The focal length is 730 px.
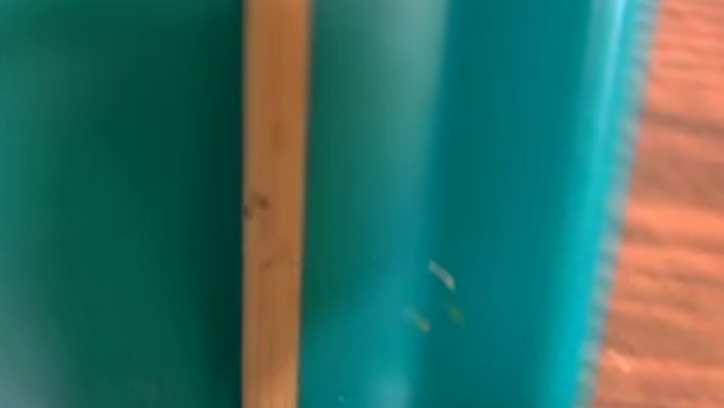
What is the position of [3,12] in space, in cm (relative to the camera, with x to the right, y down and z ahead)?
(-4.1, -2.2, 7.9)

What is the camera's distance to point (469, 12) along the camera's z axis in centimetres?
8.7

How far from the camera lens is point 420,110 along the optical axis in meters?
0.09

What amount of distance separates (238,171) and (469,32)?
0.103 ft

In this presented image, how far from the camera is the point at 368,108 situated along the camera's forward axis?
88 mm

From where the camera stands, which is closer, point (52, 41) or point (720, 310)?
point (52, 41)

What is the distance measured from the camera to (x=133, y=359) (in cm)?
9.1

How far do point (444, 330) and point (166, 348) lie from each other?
3.6cm

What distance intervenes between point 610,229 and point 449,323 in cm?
2.4

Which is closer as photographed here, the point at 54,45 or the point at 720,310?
the point at 54,45

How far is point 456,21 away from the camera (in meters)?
0.09

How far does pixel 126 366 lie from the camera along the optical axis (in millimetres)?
91

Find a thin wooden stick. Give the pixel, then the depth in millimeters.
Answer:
[276, 162], 86 millimeters

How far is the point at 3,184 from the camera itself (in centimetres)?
8.4

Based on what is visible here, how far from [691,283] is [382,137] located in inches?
1.81

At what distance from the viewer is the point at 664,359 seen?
0.338 ft

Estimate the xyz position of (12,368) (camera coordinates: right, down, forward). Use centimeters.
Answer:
(-4.5, 2.1, 8.9)
